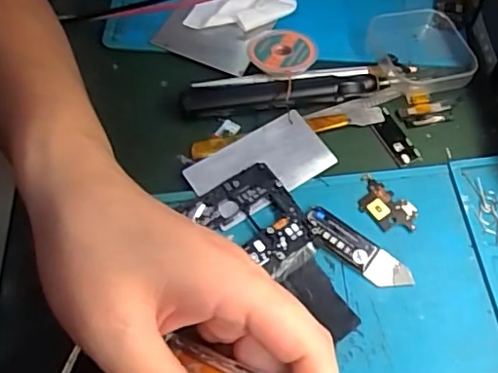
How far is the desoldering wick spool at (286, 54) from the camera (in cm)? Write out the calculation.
Edge pixels: (248, 54), (316, 54)
Real size parallel to the image plane ≈ 4.5 cm
Size in pixels = 316 − 248 = 68 px
Focal length ≈ 570 px
Distance from the camera = focal length × real size / size in pixels = 570 × 4.5 / 68 = 37.7 cm
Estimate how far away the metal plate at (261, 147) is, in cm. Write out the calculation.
Edge pixels: (197, 197), (311, 129)
Real size parallel to the image plane ≈ 7.8 cm
Size in pixels = √((311 − 197)² + (197 − 129)²) = 133 px
Distance from the camera = focal length × real size / size in pixels = 570 × 7.8 / 133 = 33.4 cm
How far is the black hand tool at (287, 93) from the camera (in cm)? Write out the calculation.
Edge pixels: (180, 100), (395, 82)
Real size parallel to the image plane ≈ 13.6 cm
Size in pixels = √((395 − 180)² + (100 − 82)²) = 216 px
Distance from the camera = focal length × real size / size in pixels = 570 × 13.6 / 216 = 35.9 cm
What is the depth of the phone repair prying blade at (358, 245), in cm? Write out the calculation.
Edge pixels: (306, 213), (409, 286)
Real size parallel to the image plane ≈ 6.9 cm
Size in pixels = √((409 − 306)² + (286 − 213)²) = 126 px
Distance from the camera = focal length × real size / size in pixels = 570 × 6.9 / 126 = 31.2 cm
